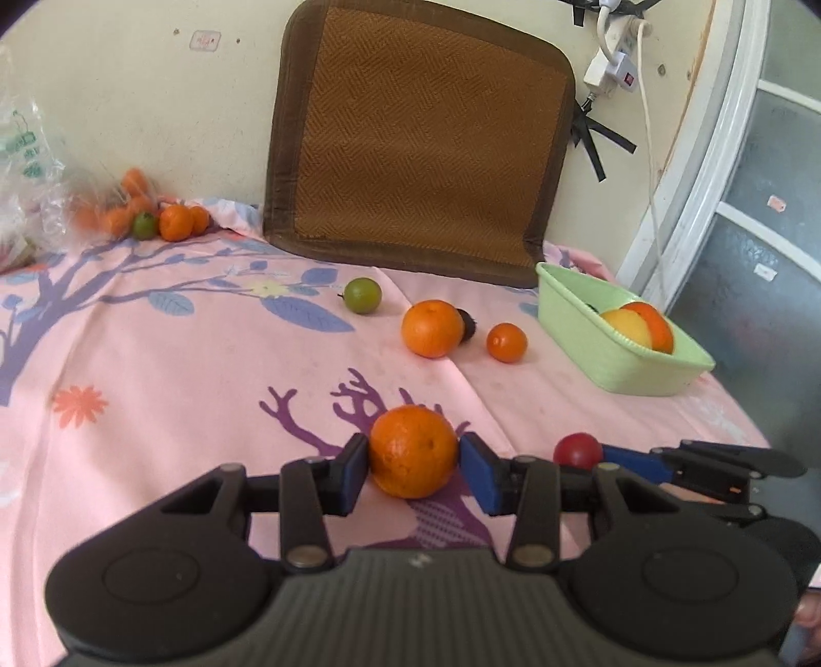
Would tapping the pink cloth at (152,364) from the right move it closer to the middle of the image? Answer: No.
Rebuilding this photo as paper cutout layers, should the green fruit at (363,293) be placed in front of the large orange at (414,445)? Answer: No.
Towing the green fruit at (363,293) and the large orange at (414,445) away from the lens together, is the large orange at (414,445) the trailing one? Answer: Yes.
